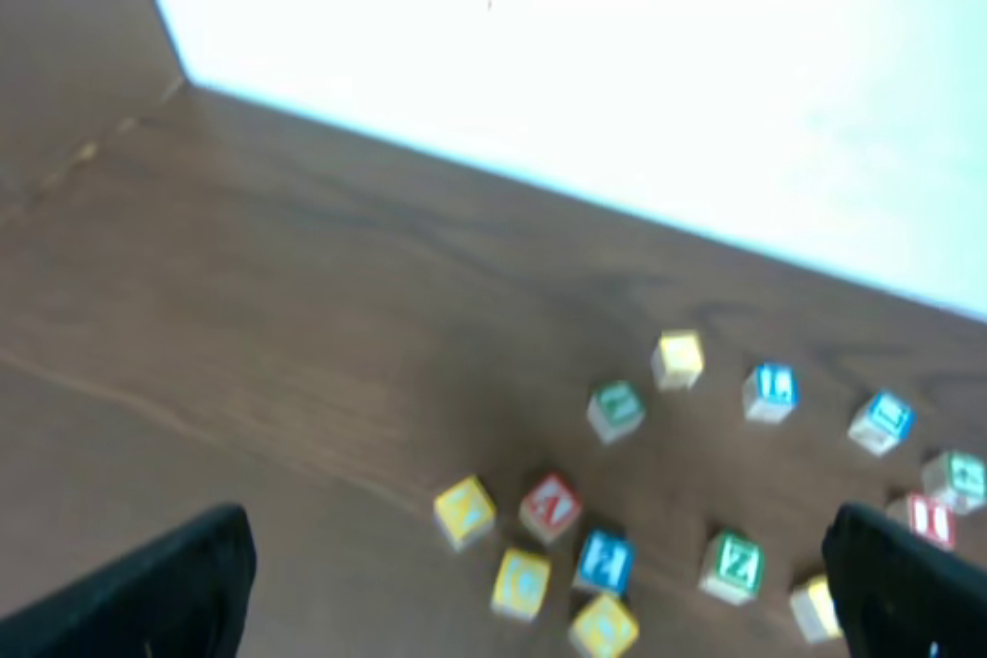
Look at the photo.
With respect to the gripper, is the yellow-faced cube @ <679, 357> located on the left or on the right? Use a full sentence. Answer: Relative to my fingers, the yellow-faced cube @ <679, 357> is on my right.
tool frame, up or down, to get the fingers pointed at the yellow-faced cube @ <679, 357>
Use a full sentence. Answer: In the gripper's frame, pointing straight at the yellow-faced cube @ <679, 357> requires the gripper to move down.
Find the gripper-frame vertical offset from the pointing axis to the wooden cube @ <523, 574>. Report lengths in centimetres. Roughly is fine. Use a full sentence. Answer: In the gripper's frame, the vertical correction needed to align with the wooden cube @ <523, 574> is 22cm down.
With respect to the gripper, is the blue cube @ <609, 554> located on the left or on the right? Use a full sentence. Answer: Relative to my fingers, the blue cube @ <609, 554> is on my right.
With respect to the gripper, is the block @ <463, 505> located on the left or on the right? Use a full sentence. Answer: Relative to my fingers, the block @ <463, 505> is on my left.
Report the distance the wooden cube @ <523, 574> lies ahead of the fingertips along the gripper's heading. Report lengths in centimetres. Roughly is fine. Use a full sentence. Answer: Only counting the approach direction, the wooden cube @ <523, 574> is forward of the fingertip plane by 19cm.
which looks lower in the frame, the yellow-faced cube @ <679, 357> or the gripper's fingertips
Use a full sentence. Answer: In the frame, the gripper's fingertips appear lower than the yellow-faced cube @ <679, 357>.
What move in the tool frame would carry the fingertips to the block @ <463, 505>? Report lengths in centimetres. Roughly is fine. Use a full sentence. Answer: In the gripper's frame, the offset from the fingertips to the block @ <463, 505> is 5cm left, 20cm down and 22cm forward.
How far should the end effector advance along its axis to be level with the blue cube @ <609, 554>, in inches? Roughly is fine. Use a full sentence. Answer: Only counting the approach direction, the blue cube @ <609, 554> is forward of the fingertip plane by 8in.
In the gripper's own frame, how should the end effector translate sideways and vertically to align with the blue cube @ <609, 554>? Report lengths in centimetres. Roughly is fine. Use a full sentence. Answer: The in-plane displacement from the gripper axis to the blue cube @ <609, 554> amounts to 5cm right and 22cm down.
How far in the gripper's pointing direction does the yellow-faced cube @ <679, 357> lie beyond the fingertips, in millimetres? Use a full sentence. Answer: The yellow-faced cube @ <679, 357> lies ahead of the gripper tips, along the gripper axis, by 342mm.
